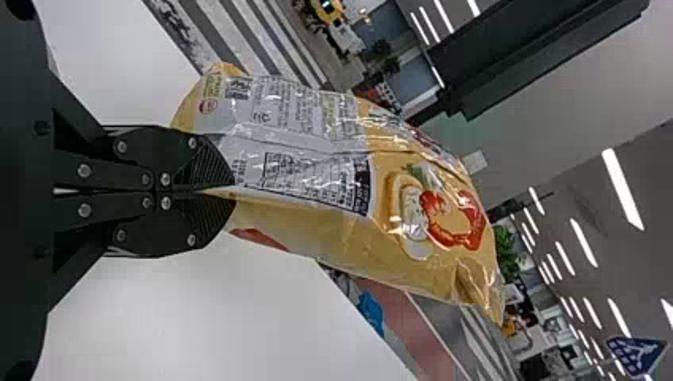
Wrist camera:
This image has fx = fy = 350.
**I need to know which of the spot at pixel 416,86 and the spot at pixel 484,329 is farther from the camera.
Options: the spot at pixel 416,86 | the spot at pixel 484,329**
the spot at pixel 416,86

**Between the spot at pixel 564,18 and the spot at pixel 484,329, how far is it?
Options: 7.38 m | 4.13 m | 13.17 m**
7.38 m

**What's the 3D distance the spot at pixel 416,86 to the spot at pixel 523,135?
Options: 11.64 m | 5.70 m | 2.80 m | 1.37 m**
11.64 m

